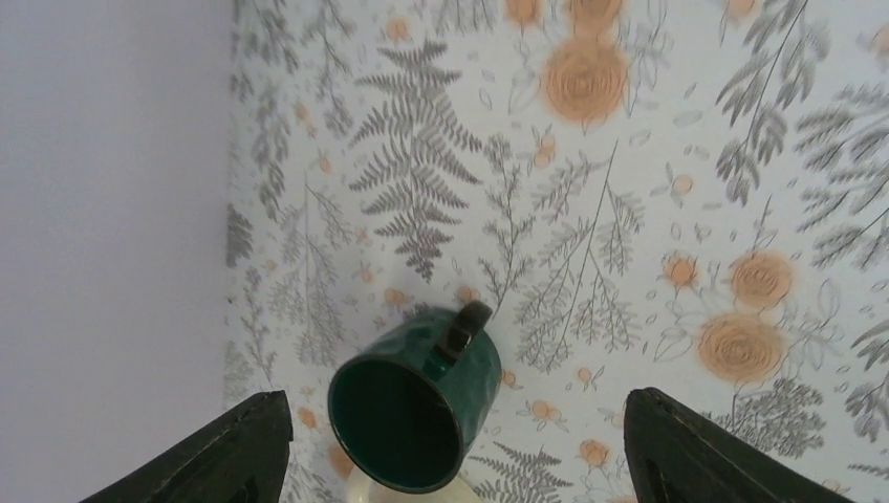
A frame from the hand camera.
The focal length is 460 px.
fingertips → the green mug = 25.3 cm.
